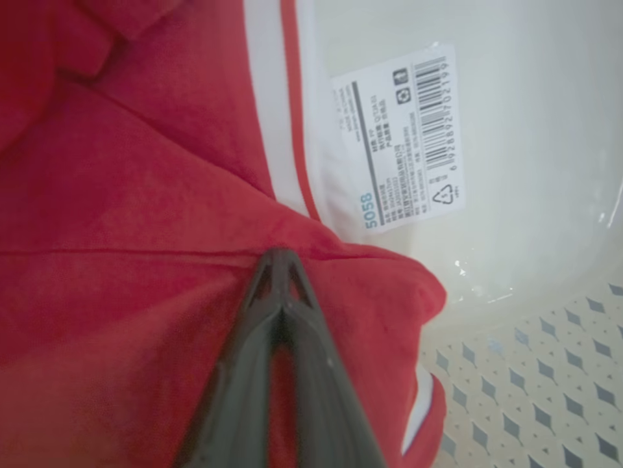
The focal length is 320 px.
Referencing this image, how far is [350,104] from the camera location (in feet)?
0.394

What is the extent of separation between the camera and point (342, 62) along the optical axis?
114 mm

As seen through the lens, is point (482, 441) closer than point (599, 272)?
Yes

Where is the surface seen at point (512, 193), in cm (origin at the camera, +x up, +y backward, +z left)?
(1.8, -14.8, -8.8)

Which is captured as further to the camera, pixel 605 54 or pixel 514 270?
pixel 514 270

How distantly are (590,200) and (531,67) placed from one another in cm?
6.2

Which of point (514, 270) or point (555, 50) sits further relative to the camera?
point (514, 270)

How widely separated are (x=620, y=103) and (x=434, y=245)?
8.6 centimetres

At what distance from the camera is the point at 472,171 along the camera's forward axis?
0.142 metres

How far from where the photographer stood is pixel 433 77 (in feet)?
0.402

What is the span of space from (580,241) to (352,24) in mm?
132

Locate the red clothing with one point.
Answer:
(57, 228)

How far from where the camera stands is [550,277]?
0.149 m

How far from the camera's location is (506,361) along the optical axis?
136 mm

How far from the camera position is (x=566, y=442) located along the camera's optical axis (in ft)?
0.355

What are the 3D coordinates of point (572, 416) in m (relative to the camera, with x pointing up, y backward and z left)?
(-0.065, -0.114, -0.093)

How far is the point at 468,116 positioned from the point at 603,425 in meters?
0.120

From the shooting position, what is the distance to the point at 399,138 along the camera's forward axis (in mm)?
129
